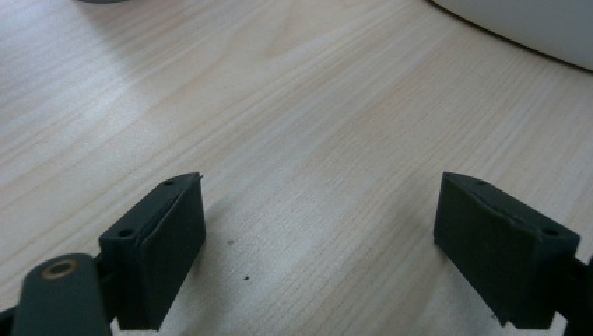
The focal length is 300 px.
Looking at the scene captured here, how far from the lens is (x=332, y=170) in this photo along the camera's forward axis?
0.393ft

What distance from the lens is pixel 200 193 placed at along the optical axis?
0.288ft

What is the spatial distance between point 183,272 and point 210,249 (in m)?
0.027

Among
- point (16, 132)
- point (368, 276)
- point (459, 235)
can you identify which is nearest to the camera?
point (459, 235)

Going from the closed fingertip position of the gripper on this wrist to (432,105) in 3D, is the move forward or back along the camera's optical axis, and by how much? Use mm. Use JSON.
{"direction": "forward", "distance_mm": 23}

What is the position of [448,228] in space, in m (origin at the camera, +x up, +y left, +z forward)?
(-0.017, -0.042, 0.084)

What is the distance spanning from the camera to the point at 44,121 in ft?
0.422

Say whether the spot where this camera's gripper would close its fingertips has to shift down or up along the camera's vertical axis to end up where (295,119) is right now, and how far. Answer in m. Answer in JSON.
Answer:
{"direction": "up", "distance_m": 0.028}

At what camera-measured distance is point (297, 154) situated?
123mm

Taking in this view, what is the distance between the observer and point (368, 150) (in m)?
0.124

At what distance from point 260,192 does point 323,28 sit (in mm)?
99

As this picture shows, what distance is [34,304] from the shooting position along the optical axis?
5.0 centimetres

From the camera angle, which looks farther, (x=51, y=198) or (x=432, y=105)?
(x=432, y=105)

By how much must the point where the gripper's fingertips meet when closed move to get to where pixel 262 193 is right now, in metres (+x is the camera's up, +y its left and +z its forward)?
(-0.002, 0.023, 0.001)

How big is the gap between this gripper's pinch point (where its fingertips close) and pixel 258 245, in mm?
31

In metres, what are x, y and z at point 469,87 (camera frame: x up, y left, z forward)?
(0.038, -0.081, 0.142)

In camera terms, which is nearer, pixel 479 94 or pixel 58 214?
pixel 58 214

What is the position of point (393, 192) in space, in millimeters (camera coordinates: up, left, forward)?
(-9, -37, 115)

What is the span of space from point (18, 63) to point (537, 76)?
0.250 metres

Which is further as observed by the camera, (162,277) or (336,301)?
(336,301)

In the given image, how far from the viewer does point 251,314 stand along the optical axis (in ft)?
0.311

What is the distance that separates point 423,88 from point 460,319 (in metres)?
0.097

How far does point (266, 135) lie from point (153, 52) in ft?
0.250

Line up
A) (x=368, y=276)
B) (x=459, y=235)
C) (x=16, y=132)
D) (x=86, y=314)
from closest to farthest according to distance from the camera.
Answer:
(x=86, y=314) < (x=459, y=235) < (x=368, y=276) < (x=16, y=132)

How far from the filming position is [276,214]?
110 mm

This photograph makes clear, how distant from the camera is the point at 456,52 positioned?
15.4 centimetres

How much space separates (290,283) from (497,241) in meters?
0.061
